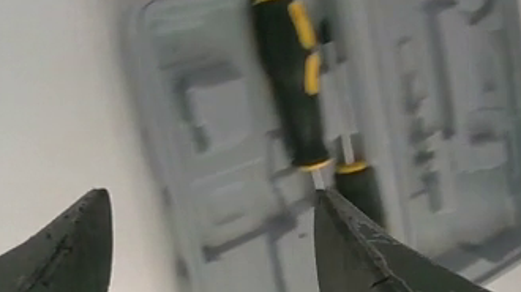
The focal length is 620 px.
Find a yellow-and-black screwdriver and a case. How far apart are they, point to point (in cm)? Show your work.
Yellow-and-black screwdriver: pixel (284, 32), depth ≈ 27.5 cm
Case: pixel (442, 92), depth ≈ 35.2 cm
Gap in the image plane ≈ 10.1 cm
Depth gap = 35.2 - 27.5 = 7.7 cm
Distance = sqrt(gap in the image plane^2 + depth gap^2) = sqrt(10.1^2 + 7.7^2) = 12.7 cm
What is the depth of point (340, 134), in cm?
30.5
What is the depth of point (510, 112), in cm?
38.2
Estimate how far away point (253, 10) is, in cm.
28.3
